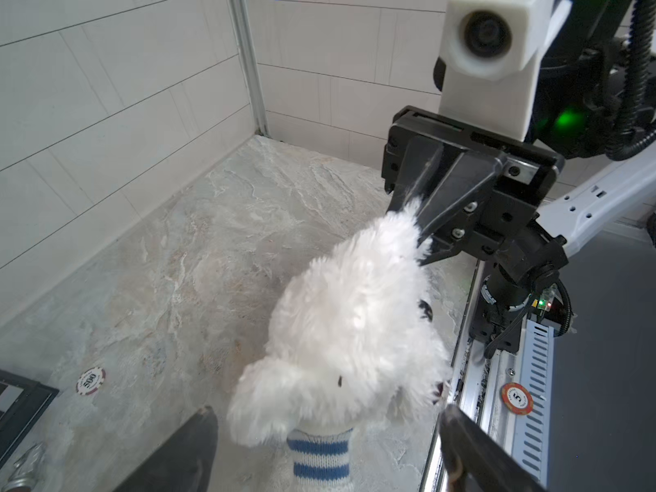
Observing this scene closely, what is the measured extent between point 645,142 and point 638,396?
37.8 cm

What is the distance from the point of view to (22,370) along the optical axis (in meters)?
0.44

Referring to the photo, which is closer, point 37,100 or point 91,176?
point 37,100

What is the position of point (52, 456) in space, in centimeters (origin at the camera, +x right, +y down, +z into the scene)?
(-37.8, 27.0, 35.8)

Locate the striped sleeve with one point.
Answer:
(319, 456)

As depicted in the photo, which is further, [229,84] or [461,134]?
[229,84]

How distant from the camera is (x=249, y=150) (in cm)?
84.1

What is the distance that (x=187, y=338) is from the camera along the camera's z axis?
46.3 cm

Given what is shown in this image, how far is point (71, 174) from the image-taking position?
0.54m

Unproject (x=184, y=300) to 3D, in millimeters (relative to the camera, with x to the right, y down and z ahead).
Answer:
(-270, 97, 512)

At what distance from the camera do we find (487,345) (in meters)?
0.42

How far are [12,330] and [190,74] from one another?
61.5 cm

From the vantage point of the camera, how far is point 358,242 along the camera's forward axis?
0.424ft

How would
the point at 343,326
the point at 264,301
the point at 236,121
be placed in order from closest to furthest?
the point at 343,326 → the point at 264,301 → the point at 236,121

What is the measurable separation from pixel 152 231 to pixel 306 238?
0.36 metres

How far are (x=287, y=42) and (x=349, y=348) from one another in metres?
0.83

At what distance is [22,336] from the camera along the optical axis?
0.48 m

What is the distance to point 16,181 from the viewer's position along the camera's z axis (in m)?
0.48
